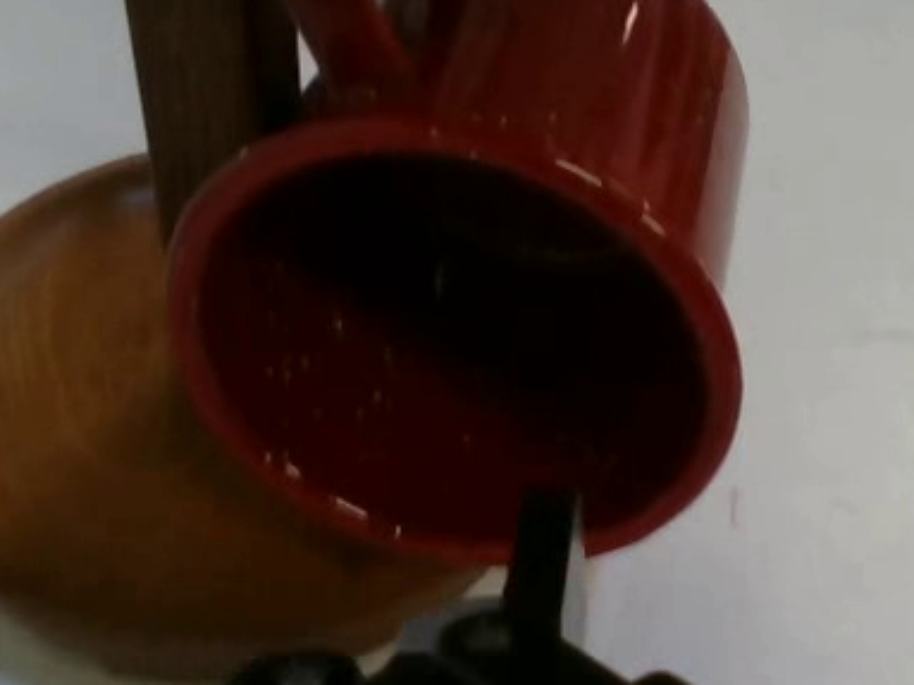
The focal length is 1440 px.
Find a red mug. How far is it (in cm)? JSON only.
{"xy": [449, 304], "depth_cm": 31.5}
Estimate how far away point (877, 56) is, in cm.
47.4
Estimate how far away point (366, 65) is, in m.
0.232
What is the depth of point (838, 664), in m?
0.311
